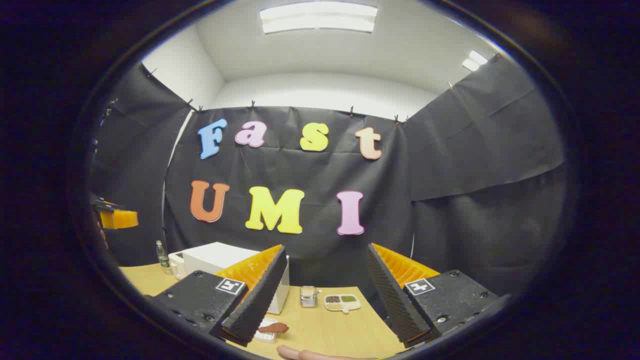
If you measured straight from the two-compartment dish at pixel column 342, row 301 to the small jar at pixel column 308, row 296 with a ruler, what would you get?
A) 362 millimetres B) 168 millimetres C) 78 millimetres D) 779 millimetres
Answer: B
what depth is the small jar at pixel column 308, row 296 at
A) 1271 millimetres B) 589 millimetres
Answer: B
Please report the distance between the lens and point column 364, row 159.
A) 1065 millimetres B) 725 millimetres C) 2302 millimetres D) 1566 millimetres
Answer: A
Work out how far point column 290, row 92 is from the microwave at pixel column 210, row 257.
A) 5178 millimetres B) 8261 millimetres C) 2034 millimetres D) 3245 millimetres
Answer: C
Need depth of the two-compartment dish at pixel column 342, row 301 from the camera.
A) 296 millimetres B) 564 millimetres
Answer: B
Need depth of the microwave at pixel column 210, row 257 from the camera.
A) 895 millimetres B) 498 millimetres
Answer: B
